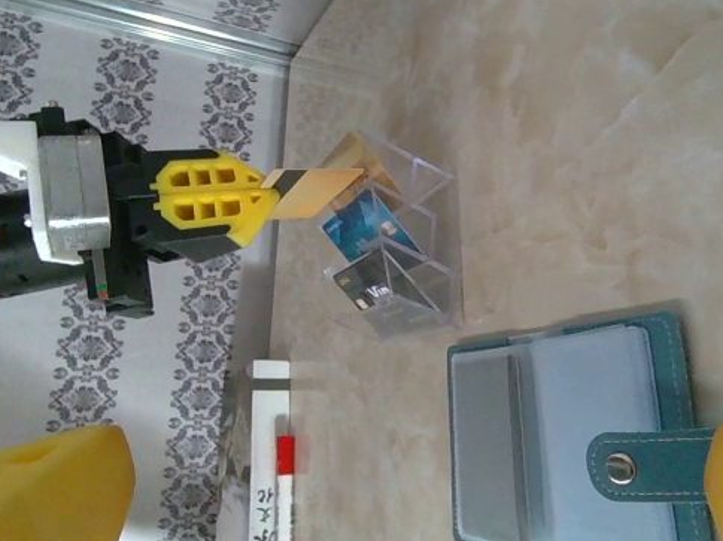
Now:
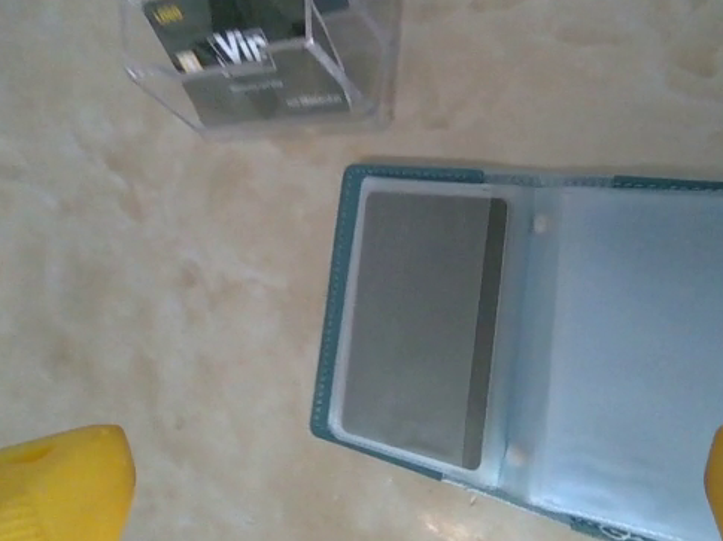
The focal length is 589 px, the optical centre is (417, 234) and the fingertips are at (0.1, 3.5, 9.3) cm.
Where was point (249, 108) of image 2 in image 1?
[396, 324]
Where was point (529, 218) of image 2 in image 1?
[525, 365]
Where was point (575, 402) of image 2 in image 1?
[565, 491]
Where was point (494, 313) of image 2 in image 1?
[520, 436]
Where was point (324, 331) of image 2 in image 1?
[451, 465]
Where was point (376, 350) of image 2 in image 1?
[471, 474]
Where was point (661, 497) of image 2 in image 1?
out of view
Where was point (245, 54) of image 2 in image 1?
[382, 296]
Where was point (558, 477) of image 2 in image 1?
out of view
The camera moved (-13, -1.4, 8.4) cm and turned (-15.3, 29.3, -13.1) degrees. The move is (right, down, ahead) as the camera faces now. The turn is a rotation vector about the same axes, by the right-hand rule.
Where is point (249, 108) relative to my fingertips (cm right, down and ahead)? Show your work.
Same point in image 1: (396, 324)
Lens distortion: small
Without the rotation = (396, 324) rotated by (15.3, -29.3, 13.1) degrees = (55, 117)
Parallax in x = 55 − 249 = -194 px
Pixels from centre = 55 − 417 = -362 px
Depth = (focal length × move right − pixels from centre × move ahead) / parallax = (589 × (-13) − (-362) × 8.4) / (-194) = (-7657 − (-3040.8)) / (-194) = -4616.2 / (-194) = 23.8 cm
Right of the camera = (x − centre x) × depth / focal length = (249 − 417) × 23.8 / 589 = -6.8 cm
Down from the camera = (y − centre y) × depth / focal length = (108 − 234) × 23.8 / 589 = -5.1 cm
From the fingertips = (right, down, depth) − fingertips = (-6.8, -5.1, 23.8) − (0.1, 3.5, 9.3) = (-6.9, -8.6, 14.5) cm
Is that point where the fingertips would close? no
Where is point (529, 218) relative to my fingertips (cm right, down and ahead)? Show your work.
Same point in image 1: (525, 365)
Lens distortion: small
Without the rotation = (525, 365) rotated by (15.3, -29.3, 13.1) degrees = (202, 191)
Parallax in x = 202 − 529 = -327 px
Pixels from centre = 202 − 417 = -215 px
Depth = (focal length × move right − pixels from centre × move ahead) / parallax = (589 × (-13) − (-215) × 8.4) / (-327) = (-7657 − (-1806)) / (-327) = -5851 / (-327) = 17.9 cm
Right of the camera = (x − centre x) × depth / focal length = (529 − 417) × 17.9 / 589 = 3.4 cm
Down from the camera = (y − centre y) × depth / focal length = (218 − 234) × 17.9 / 589 = -0.5 cm
From the fingertips = (right, down, depth) − fingertips = (3.4, -0.5, 17.9) − (0.1, 3.5, 9.3) = (3.3, -4.0, 8.6) cm
Is that point where the fingertips would close? no
